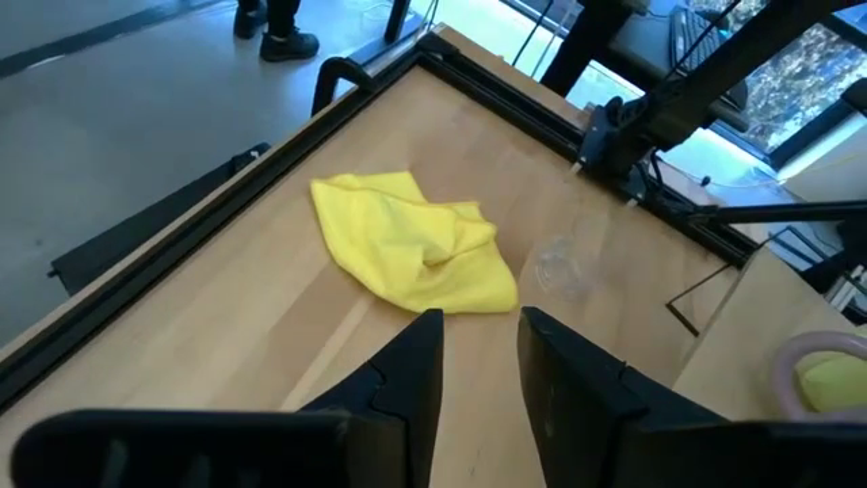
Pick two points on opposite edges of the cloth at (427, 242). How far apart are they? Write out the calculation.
True size ≈ 20.1 cm
Endpoints: (325, 242), (495, 242)
Size in the image = 495 - 325 = 170 px
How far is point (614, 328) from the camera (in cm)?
54.4
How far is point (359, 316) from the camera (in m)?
0.43
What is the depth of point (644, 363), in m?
0.53
